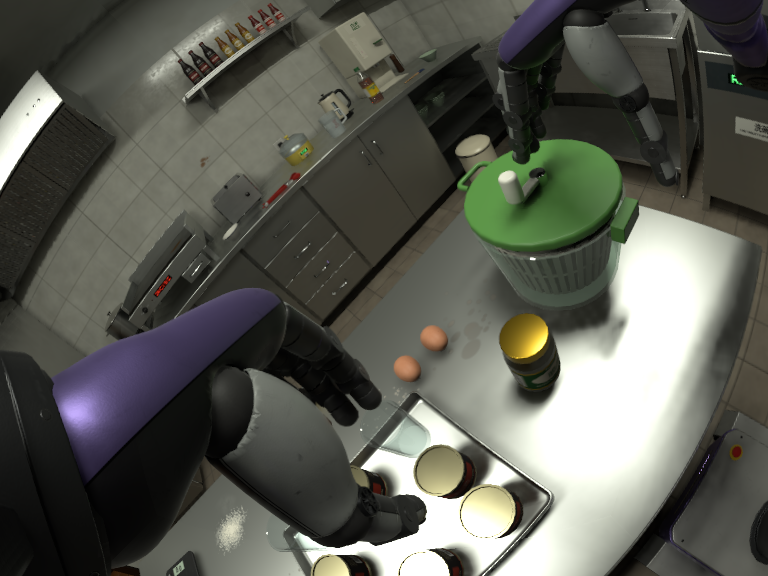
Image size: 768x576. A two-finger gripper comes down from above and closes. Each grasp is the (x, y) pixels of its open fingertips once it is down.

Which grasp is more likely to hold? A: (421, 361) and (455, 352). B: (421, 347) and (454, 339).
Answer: B

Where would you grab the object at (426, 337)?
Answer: [[424, 355], [451, 331]]

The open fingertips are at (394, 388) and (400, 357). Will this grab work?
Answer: No

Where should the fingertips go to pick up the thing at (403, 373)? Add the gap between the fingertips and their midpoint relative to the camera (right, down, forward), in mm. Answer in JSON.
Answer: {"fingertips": [[400, 386], [424, 359]], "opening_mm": 63, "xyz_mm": [49, 147, 567]}

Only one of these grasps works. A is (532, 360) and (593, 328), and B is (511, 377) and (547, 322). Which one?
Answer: B

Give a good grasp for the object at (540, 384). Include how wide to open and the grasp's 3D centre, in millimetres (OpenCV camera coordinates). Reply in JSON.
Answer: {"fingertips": [[498, 362], [560, 333]], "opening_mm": 90, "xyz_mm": [188, 78, 402]}

